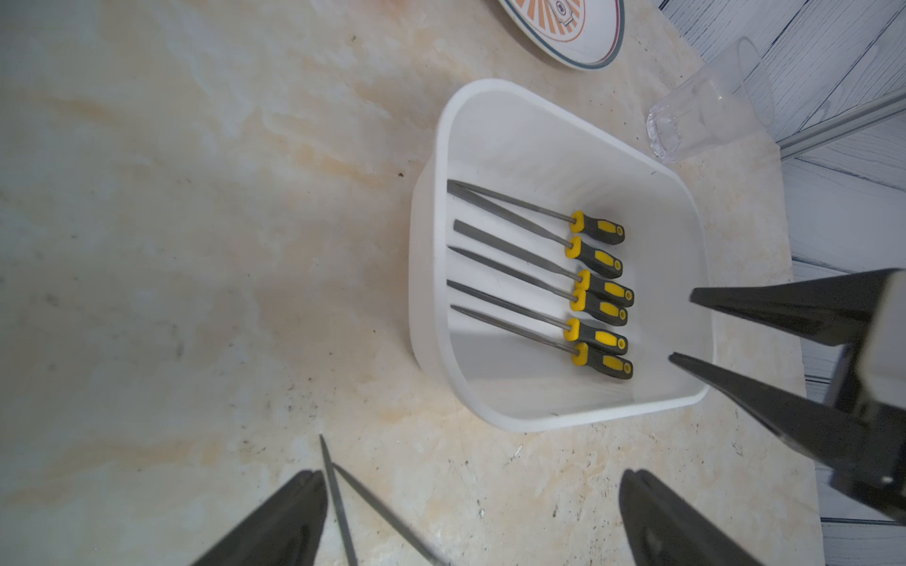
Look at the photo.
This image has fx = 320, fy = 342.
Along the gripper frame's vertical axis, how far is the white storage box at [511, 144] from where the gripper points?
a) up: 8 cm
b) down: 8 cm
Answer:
a) up: 8 cm
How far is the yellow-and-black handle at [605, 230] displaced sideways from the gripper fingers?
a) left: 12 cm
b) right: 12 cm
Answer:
b) right: 12 cm
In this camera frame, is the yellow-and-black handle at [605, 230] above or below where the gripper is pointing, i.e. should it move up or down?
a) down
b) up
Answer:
b) up
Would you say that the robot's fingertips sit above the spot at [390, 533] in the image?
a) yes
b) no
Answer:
a) yes
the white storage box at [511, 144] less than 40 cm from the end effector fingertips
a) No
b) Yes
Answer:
b) Yes
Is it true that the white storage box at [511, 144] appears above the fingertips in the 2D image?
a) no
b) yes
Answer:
b) yes
